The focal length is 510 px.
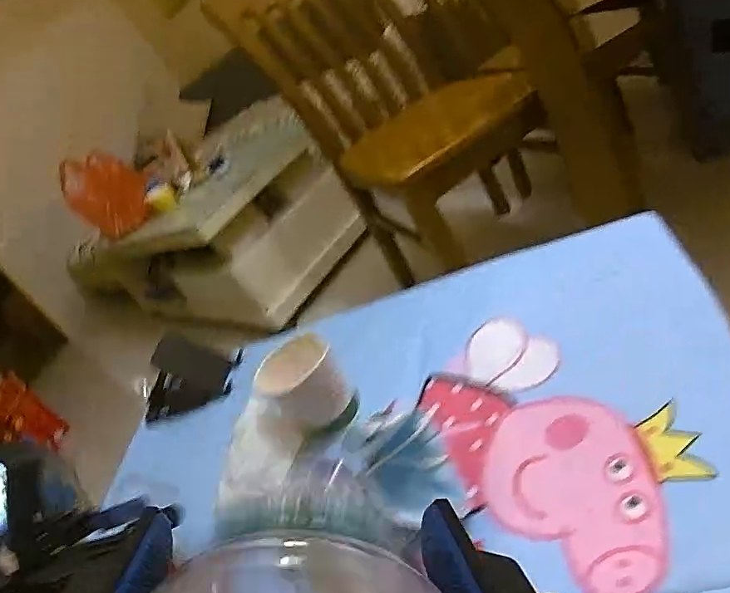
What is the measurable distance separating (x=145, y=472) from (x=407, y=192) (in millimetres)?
600

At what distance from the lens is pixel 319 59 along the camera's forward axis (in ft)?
3.673

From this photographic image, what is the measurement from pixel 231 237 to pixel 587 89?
3.466 feet

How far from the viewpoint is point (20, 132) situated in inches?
109.04

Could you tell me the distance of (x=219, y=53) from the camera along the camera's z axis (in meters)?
3.144

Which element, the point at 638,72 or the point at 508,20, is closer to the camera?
the point at 508,20

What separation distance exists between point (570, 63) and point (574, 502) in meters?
0.725

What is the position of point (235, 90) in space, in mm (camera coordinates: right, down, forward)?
(-781, -1355, 3041)

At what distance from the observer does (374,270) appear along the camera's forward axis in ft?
5.084

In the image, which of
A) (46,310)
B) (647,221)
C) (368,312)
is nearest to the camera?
(647,221)

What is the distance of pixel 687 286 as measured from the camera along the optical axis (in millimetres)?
338

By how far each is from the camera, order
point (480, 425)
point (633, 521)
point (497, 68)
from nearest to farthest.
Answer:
point (633, 521) < point (480, 425) < point (497, 68)

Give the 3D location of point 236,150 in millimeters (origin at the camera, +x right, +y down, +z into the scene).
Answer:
(-465, -563, 1835)

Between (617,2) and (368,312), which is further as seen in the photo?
(617,2)

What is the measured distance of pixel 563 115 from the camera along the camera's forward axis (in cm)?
81.1

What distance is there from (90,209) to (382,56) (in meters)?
1.337

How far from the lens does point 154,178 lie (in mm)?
1920

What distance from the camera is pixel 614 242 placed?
0.414 meters

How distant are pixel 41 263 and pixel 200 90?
5.262ft

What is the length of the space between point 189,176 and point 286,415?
168.2 centimetres

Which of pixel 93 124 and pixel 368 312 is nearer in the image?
pixel 368 312

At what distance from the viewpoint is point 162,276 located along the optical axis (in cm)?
198.9

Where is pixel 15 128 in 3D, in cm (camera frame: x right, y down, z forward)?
(-228.4, -126.4, 274.4)
